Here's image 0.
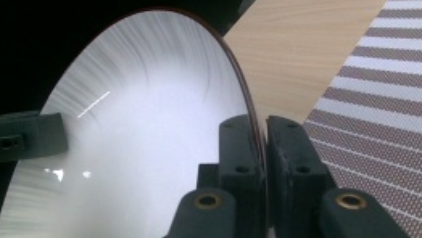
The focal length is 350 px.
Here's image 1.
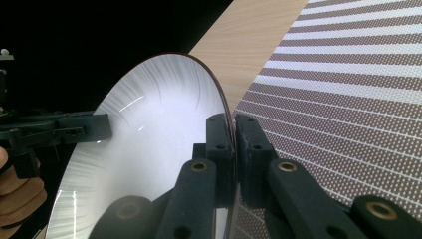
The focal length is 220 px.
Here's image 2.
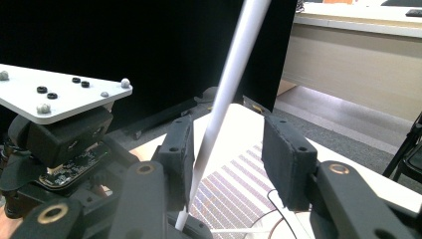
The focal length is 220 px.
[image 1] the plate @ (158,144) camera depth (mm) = 178
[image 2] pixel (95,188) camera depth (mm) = 154
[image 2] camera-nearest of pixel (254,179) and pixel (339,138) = pixel (254,179)
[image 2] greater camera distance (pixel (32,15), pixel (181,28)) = pixel (181,28)
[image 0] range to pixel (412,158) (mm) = 190
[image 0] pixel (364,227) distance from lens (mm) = 60
